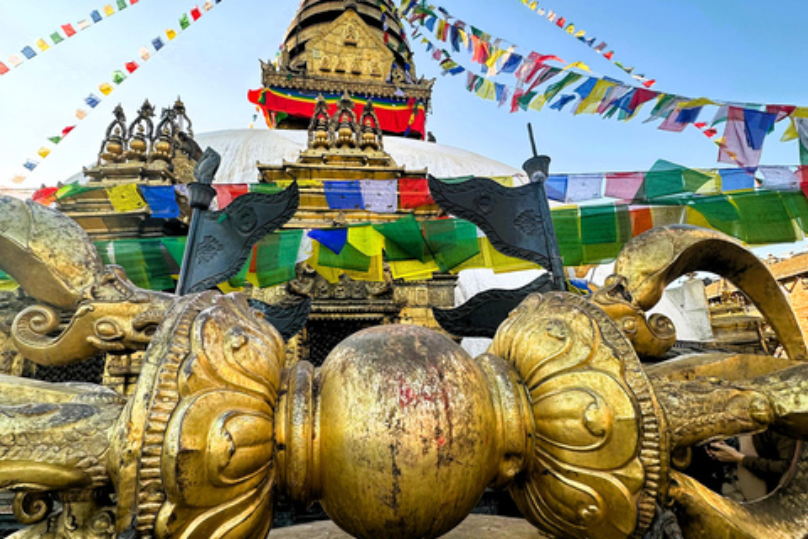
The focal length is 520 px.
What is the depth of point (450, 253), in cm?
354.2
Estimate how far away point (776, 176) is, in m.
3.42
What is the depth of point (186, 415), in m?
1.06
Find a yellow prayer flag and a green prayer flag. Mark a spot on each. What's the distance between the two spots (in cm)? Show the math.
Yellow prayer flag: at (502, 260), depth ~ 358.8 cm
Green prayer flag: at (568, 234), depth ~ 353.7 cm
Difference across the image ~ 46.7 cm
Depth difference = 358.8 - 353.7 = 5.1 cm
Total distance = sqrt(difference across the image**2 + depth difference**2) = sqrt(46.7**2 + 5.1**2) = 47.0 cm
